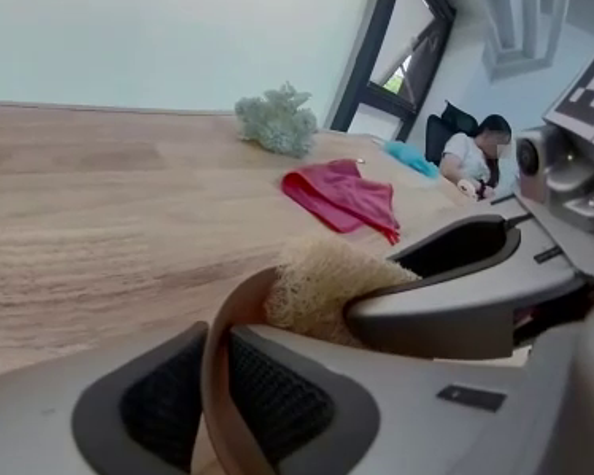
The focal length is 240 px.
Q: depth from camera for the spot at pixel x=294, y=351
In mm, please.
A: I'd estimate 81 mm.
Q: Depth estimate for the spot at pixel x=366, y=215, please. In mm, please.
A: Somewhere near 319 mm.
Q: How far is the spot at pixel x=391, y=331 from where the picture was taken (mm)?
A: That's 107 mm.
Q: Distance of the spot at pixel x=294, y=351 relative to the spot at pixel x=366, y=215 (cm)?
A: Straight line: 26.3 cm.
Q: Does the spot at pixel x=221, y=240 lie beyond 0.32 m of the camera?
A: No.
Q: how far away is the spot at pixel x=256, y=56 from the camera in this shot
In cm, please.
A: Its depth is about 73.9 cm.
